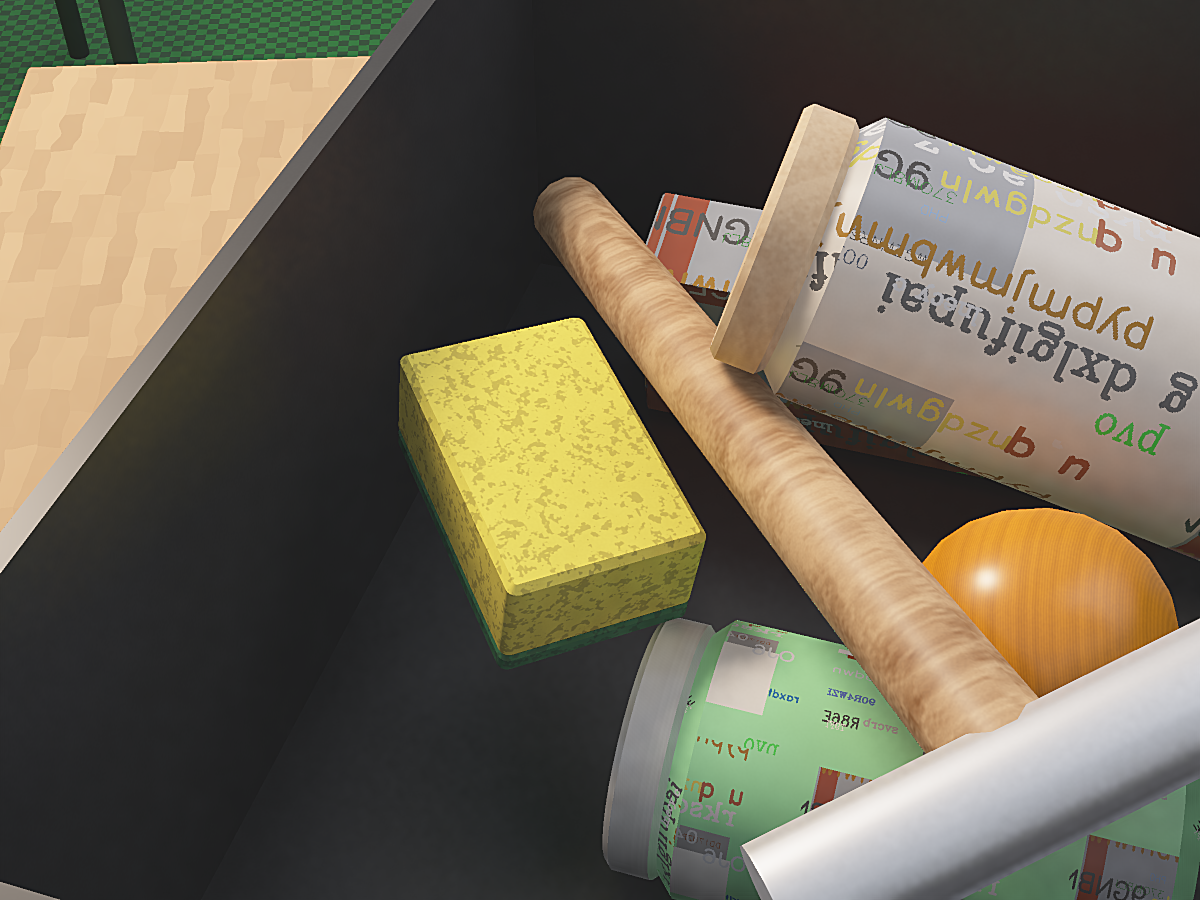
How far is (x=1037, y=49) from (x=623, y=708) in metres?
0.26

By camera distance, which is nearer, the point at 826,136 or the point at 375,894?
the point at 826,136

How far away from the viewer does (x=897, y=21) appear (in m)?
0.53

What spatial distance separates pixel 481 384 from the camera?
425mm

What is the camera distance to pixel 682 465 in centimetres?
56.5

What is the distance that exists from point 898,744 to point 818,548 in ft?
0.23

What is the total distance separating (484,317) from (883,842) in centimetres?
34.3

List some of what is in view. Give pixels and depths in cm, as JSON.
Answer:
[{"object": "jar", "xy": [979, 321], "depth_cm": 36.0}]

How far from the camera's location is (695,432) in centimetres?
40.5

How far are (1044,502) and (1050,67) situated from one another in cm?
15.1

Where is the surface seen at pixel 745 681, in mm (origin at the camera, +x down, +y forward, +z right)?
(60, 400, 38)

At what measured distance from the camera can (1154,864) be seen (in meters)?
0.37

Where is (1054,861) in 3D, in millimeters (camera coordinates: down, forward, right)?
(99, 373, 110)

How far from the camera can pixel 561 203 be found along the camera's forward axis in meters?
0.50

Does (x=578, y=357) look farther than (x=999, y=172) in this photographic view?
Yes

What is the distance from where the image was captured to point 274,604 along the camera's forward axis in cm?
44.8

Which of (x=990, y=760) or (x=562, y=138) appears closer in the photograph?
(x=990, y=760)

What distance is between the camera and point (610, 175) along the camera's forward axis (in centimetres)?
60.7
